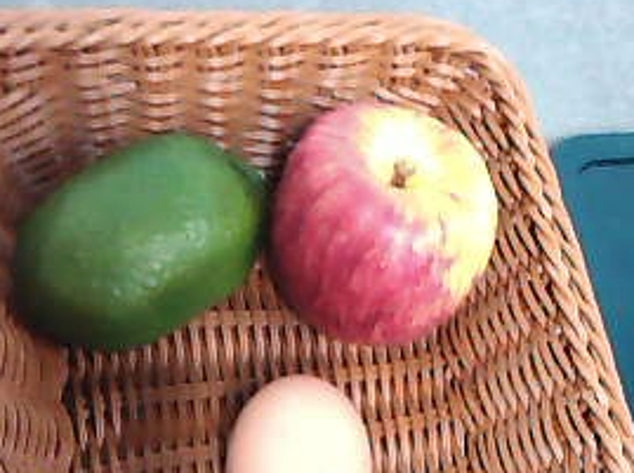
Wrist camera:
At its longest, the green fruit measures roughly 8.2 cm.
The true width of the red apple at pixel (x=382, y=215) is 6.7 cm.
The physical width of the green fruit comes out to 5.3 cm.
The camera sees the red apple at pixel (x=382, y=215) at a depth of 31.5 cm.
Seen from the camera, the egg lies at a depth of 31.4 cm.
